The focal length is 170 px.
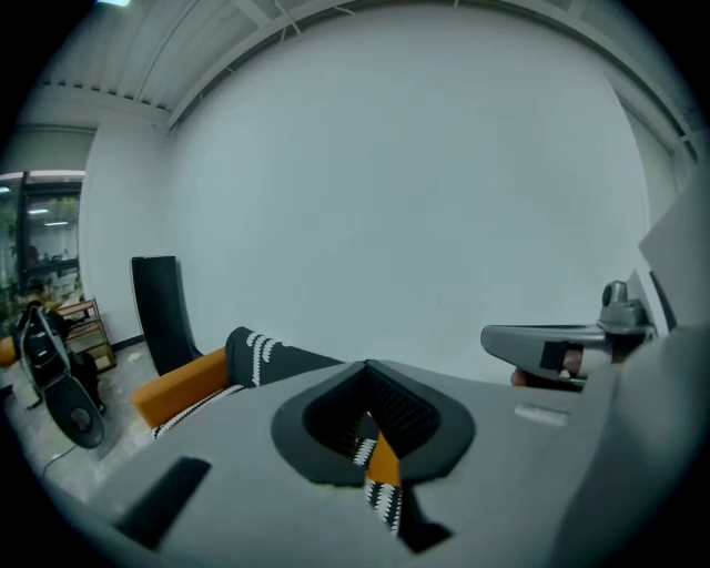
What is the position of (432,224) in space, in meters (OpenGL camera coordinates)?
(0.220, 0.173, -0.460)

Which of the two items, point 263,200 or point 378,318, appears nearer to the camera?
point 378,318

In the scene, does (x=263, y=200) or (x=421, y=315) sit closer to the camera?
(x=421, y=315)

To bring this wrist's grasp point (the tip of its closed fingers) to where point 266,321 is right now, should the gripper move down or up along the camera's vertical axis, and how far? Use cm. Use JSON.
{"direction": "down", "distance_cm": 13.3}

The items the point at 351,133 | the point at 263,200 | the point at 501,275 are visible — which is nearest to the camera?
the point at 501,275

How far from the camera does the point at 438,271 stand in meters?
0.474

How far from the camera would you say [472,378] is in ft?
1.556

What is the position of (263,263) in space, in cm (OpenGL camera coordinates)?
(-42.7, 8.8, -69.9)

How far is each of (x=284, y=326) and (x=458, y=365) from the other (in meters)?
0.715

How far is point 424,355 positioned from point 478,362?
191 millimetres

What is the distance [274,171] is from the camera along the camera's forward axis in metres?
0.610

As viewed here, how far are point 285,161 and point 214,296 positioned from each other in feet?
3.055

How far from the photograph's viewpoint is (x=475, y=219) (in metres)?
0.415

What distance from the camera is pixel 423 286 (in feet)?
1.627

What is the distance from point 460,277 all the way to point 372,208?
0.349 m

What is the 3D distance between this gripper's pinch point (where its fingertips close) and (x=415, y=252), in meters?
0.439

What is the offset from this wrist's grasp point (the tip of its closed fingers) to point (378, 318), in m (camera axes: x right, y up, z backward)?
(0.063, -0.069, -0.449)

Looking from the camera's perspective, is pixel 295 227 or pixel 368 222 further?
pixel 295 227

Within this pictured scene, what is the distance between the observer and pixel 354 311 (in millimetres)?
584

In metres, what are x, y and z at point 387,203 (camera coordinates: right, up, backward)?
(0.093, 0.248, -0.492)

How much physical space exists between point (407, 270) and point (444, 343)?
270mm

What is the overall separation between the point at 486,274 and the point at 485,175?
0.301m

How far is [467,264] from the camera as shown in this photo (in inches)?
17.44

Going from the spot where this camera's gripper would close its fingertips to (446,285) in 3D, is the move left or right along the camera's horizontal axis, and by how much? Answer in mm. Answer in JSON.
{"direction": "right", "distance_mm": 259}

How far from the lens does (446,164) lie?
1.355 ft

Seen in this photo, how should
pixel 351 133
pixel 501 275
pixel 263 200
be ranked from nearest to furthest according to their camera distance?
pixel 501 275, pixel 351 133, pixel 263 200

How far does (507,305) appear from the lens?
0.414 m
